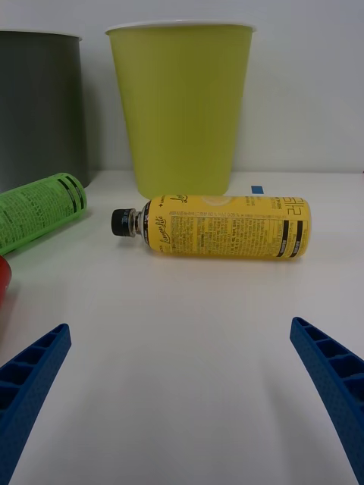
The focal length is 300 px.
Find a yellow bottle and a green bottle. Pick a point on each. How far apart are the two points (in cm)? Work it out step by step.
Yellow bottle: pixel (262, 228), depth ≈ 29.2 cm
Green bottle: pixel (24, 214), depth ≈ 33.3 cm
Gap across the image ≈ 25.6 cm
Depth gap = 33.3 - 29.2 = 4.1 cm
Straight-line distance = √(gap across the image² + depth gap²) = √(25.6² + 4.1²) = 25.9 cm
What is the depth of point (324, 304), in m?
0.264
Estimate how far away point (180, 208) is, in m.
0.302
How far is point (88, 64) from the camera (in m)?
0.517
